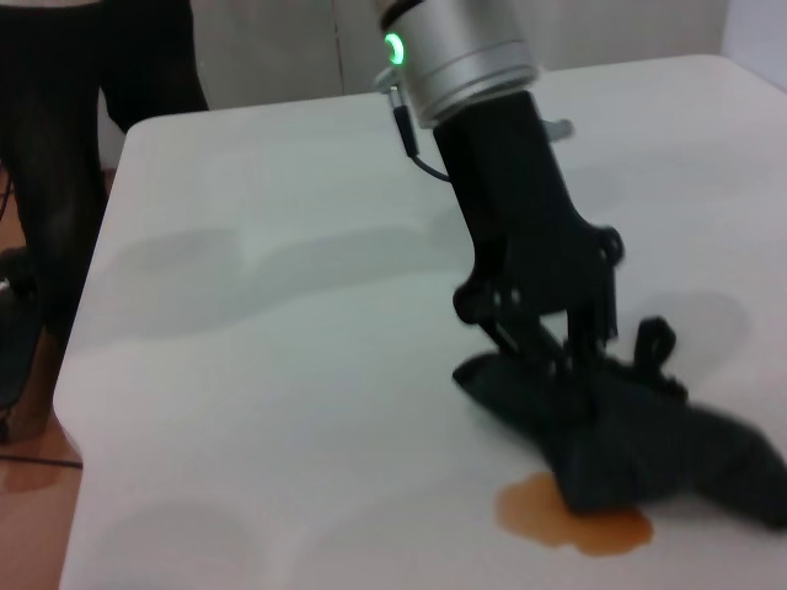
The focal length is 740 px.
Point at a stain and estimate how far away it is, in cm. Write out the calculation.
Pixel: (568, 518)
Endpoints: (500, 491), (641, 546)
Apparent size = √((641 - 500)² + (546 - 491)²) = 151 px
Physical size ≈ 6.2 cm
Distance from the camera = focal length × physical size / apparent size = 740 × 6.2 / 151 = 30.4 cm
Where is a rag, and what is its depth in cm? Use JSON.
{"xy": [663, 449], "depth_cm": 30.3}
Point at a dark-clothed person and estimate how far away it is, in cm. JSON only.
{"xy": [75, 111], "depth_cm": 113.8}
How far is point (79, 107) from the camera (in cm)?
113.7
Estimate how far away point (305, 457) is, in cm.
35.9
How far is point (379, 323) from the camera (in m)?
0.440
